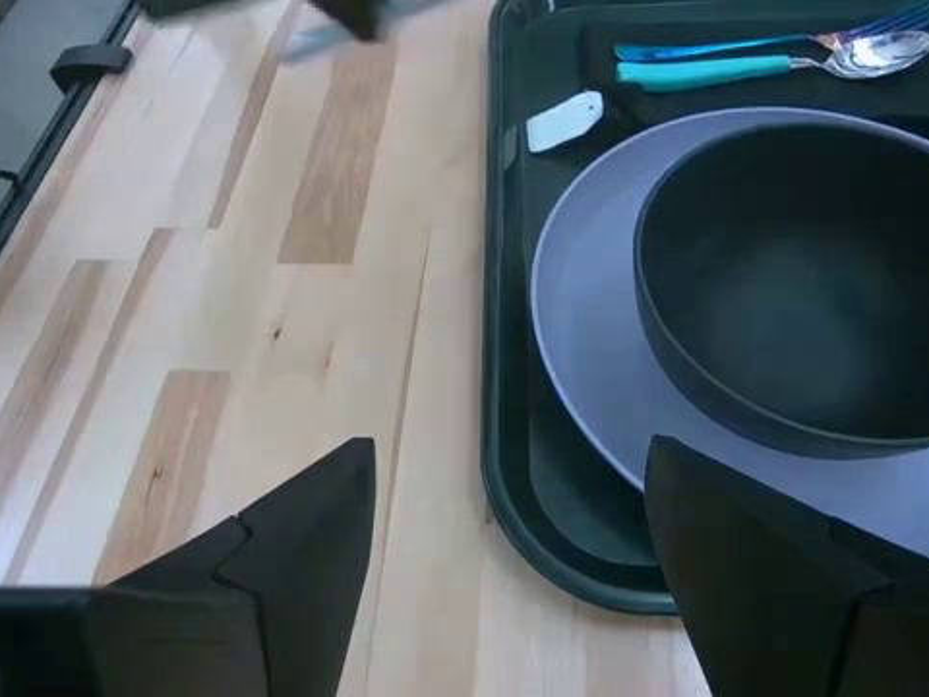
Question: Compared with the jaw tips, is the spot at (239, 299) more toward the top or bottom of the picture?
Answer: top

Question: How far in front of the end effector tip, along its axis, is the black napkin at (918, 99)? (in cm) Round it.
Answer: 33 centimetres

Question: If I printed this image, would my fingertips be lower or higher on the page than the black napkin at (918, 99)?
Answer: lower

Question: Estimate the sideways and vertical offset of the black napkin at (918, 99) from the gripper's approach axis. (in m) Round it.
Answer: right: 0.28 metres, up: 0.07 metres

